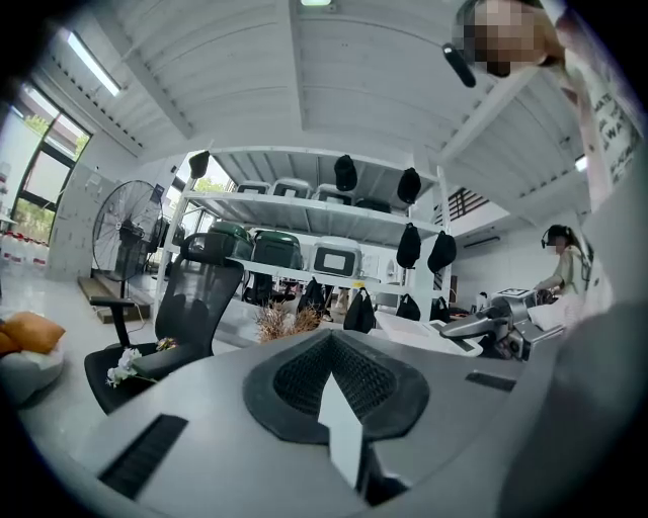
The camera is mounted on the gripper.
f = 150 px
(1) distance camera point (376, 257)
Solution: approx. 451cm
(2) For this image, determine the depth of point (347, 324).
Solution: approx. 71cm
(3) How far does point (347, 387) lie from the point of view of this shot?
Solution: approx. 8cm
